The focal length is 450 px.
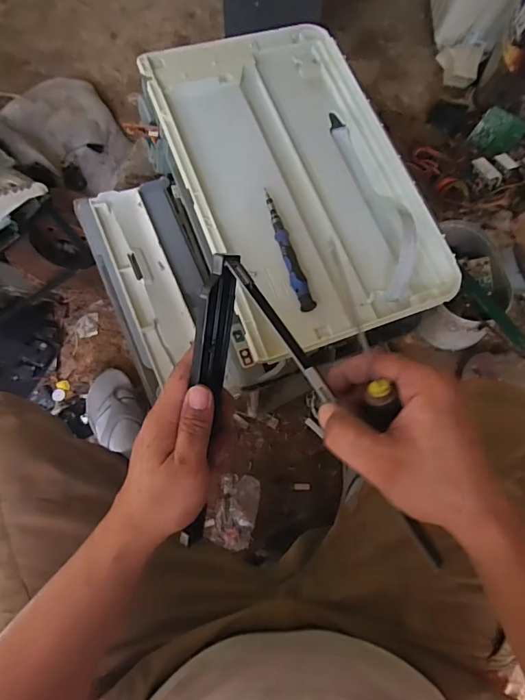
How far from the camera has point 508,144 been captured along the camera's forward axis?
1176mm

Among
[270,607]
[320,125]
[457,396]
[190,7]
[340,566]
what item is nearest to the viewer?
[457,396]

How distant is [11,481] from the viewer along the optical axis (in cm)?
39.5

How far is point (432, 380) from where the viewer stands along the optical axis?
0.25m

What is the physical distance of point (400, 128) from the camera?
45.77 inches

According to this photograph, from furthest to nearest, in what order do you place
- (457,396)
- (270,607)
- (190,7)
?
(190,7) → (270,607) → (457,396)

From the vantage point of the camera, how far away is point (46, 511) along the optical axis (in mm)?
398

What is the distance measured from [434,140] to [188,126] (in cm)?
91.6

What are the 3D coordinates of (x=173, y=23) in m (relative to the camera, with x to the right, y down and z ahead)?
(-0.259, -0.945, 1.299)

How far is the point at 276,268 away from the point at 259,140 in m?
0.18

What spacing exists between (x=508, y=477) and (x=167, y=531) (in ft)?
1.05

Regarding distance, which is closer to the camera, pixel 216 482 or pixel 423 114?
pixel 216 482

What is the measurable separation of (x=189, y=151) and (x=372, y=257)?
250mm

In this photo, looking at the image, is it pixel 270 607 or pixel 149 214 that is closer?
pixel 270 607

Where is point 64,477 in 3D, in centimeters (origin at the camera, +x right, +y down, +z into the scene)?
(-18.3, 11.8, 41.5)

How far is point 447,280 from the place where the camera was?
1.703 feet

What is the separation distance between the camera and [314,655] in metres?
0.34

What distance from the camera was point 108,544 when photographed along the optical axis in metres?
0.30

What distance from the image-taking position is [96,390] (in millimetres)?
920

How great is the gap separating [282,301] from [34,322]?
65.2 cm

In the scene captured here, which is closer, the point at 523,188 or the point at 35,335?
the point at 35,335

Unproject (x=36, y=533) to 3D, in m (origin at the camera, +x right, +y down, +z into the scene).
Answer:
(-0.198, 0.161, 0.394)

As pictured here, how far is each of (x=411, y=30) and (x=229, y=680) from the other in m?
1.60
